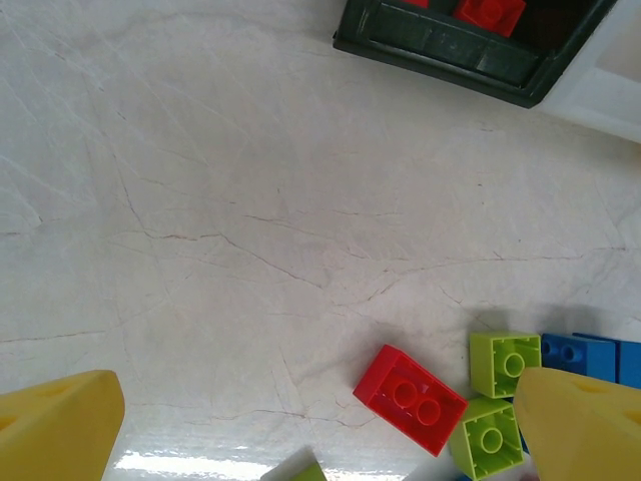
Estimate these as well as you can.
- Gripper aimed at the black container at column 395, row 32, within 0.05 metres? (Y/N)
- N
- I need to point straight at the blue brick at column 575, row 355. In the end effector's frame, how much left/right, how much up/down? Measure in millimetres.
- right 143 millimetres and down 78 millimetres
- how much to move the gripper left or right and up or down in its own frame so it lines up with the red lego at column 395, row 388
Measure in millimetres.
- right 39 millimetres and down 77 millimetres
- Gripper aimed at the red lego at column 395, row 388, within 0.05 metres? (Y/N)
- N
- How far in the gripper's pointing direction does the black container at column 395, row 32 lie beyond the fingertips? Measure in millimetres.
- about 149 millimetres
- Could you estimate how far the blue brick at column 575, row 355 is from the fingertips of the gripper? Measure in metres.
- about 0.190 metres
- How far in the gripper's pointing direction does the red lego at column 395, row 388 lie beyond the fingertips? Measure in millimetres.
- about 74 millimetres
